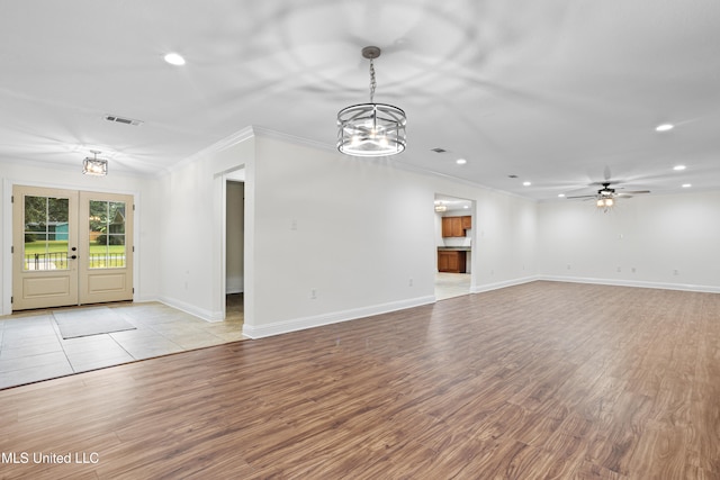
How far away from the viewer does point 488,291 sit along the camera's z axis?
28.3ft

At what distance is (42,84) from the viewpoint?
124 inches

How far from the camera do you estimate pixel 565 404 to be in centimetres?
269

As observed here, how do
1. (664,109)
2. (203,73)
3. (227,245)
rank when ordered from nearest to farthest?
(203,73) → (664,109) → (227,245)

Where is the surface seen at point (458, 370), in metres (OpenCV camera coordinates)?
(0.95, 1.26, 3.39)

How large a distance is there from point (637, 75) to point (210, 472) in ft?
13.8

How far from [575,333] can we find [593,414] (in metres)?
2.54

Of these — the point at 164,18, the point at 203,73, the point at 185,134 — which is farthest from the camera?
the point at 185,134

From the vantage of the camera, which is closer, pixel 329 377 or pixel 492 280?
pixel 329 377

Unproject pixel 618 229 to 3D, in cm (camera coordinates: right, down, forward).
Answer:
(746, -29, 1015)

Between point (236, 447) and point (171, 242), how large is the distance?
5450 millimetres

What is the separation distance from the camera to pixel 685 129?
169 inches

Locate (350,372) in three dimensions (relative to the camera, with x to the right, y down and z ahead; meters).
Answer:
(-0.09, 1.25, 3.30)

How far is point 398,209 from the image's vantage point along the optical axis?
20.7 ft

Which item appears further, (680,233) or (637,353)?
(680,233)

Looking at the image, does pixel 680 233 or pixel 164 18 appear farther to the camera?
pixel 680 233

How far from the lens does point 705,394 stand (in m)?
2.88

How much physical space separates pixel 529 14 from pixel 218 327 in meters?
4.85

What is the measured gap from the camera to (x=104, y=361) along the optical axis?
356 centimetres

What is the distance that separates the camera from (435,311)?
6148mm

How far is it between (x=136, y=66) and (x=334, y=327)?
3.67m

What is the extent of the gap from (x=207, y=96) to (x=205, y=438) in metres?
2.96

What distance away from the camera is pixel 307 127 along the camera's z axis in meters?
4.30
